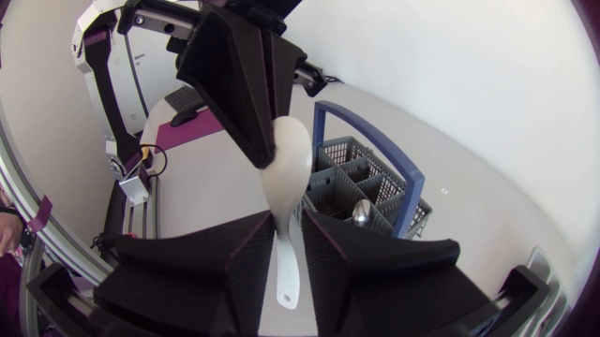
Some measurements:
Give the depth of the point at (358, 196) relative to the camera. Answer in a sentence. The point at (358, 196) has a depth from the camera of 294 millimeters.
Report the depth value at the point at (471, 124). Answer in a sentence. The depth at the point at (471, 124) is 505 millimeters.
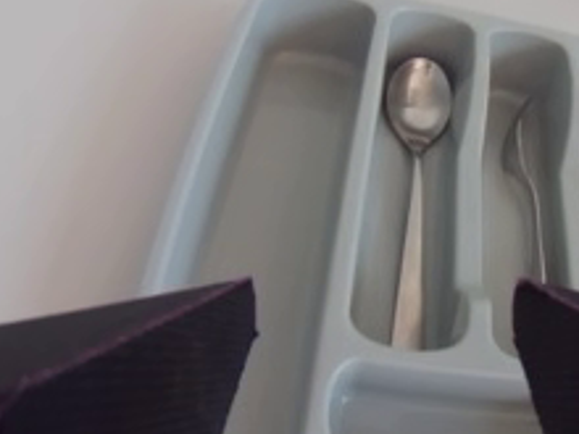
Give the depth of the point at (172, 130) relative to the camera. Answer in a sentence. The point at (172, 130) has a depth from the camera of 377 millimeters.
Report the depth value at the point at (496, 153). Answer in a sentence. The depth at the point at (496, 153) is 367 millimeters.
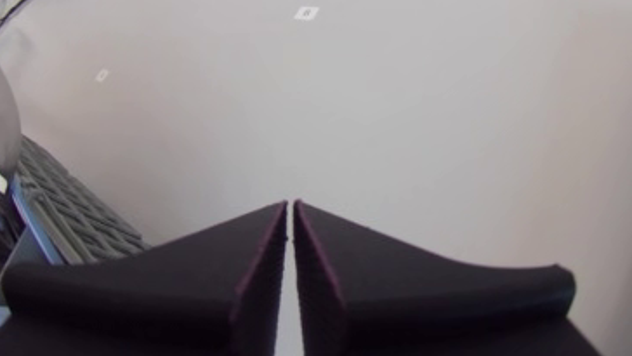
Give the depth of the point at (252, 141) relative to the camera. Answer in a sentence. The point at (252, 141) has a depth from the camera of 255 millimeters.
Report the depth value at the point at (579, 296). Answer in a sentence. The depth at the point at (579, 296) is 149 millimeters.
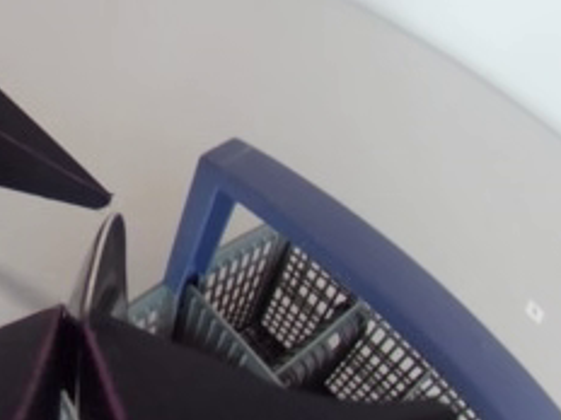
Give the depth of the point at (1, 216) relative to the camera. Answer in a sentence. The point at (1, 216) has a depth from the camera of 379 millimeters.
Report the depth value at the point at (337, 155). Answer in a sentence. The depth at the point at (337, 155) is 503 millimeters.
